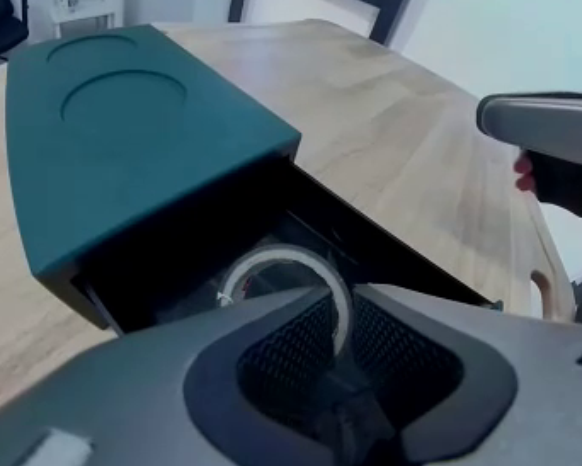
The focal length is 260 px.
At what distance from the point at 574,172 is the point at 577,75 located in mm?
1130

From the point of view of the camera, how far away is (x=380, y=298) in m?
0.094

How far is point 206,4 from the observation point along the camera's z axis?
41.63 inches

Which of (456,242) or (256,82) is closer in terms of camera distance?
(456,242)

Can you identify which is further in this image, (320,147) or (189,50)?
(189,50)

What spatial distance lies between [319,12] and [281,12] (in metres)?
0.257

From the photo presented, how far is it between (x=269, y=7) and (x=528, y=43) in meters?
1.359

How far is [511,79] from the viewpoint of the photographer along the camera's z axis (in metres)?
0.682

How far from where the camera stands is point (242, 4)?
1.169 m

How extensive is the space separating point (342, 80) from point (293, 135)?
0.327 meters

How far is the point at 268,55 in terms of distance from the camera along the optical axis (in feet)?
1.276

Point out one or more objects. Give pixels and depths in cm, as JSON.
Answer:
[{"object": "box", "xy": [126, 125], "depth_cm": 13.0}]

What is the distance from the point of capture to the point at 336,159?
258 mm

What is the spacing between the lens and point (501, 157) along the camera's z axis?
363 millimetres

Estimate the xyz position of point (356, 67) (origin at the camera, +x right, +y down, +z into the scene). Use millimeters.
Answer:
(130, -349, 455)

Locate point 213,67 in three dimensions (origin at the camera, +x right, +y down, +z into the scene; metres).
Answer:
(-0.122, -0.230, 0.322)

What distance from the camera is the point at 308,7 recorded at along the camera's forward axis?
995 millimetres
